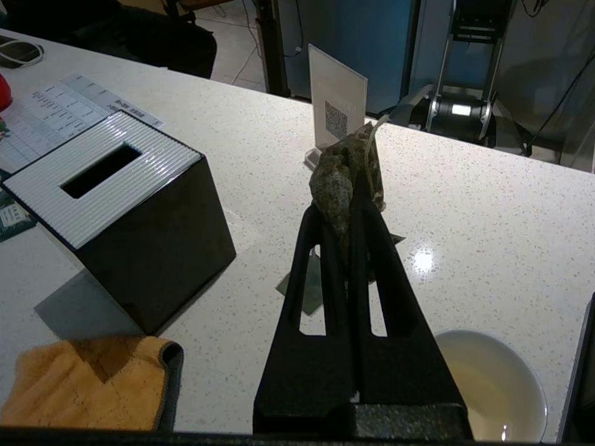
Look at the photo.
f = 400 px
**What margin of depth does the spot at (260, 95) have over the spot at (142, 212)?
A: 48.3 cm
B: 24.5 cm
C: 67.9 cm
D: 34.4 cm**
D

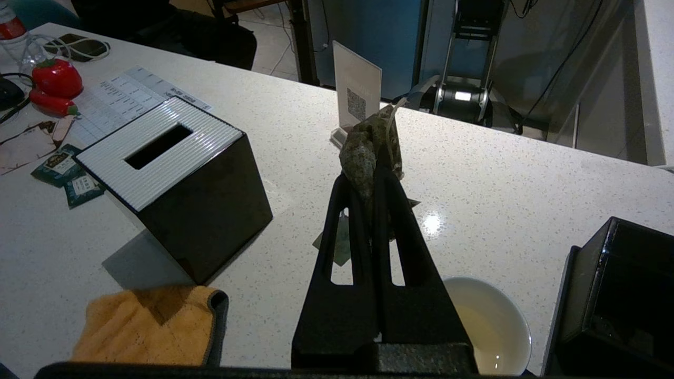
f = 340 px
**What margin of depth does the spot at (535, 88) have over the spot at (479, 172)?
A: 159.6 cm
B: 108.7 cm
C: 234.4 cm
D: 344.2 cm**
B

